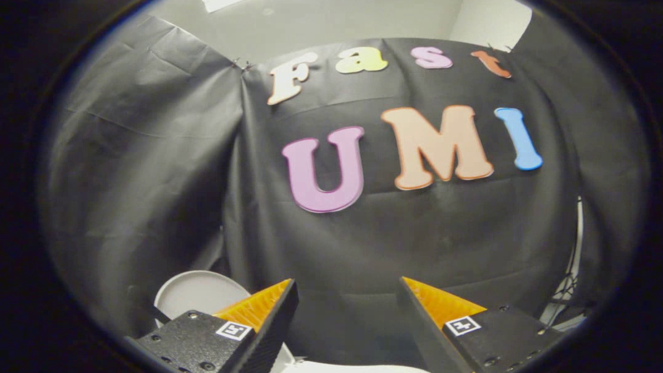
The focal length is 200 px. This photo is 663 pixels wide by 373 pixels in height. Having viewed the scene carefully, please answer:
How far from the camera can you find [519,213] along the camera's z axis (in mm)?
441

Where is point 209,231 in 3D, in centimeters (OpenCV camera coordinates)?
(-45.2, 18.1, 61.3)

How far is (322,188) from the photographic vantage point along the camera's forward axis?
0.656m

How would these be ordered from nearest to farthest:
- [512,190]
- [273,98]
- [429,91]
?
[512,190] → [429,91] → [273,98]

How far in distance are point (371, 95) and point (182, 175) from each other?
79.3cm

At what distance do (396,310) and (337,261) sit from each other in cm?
26.3

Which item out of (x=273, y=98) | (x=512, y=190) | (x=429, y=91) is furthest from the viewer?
(x=273, y=98)

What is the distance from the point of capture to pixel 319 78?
0.836 m

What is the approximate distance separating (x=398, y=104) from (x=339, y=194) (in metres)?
0.442

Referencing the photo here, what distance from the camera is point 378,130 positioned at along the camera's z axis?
0.655 meters

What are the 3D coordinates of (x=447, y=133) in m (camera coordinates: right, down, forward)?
(0.391, -0.211, 0.574)

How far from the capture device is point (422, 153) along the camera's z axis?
23.00 inches

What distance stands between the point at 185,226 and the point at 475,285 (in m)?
0.964

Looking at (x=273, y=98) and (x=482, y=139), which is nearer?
(x=482, y=139)

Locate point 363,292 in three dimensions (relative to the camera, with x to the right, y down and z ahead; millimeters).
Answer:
(88, 362, 509)

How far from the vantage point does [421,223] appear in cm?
53.2

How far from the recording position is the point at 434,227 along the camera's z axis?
51.7 centimetres

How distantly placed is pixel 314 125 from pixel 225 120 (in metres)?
0.464

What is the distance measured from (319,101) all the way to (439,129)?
499 mm

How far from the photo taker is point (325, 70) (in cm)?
84.5

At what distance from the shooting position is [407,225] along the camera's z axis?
1.778 feet

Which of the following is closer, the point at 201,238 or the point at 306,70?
the point at 201,238
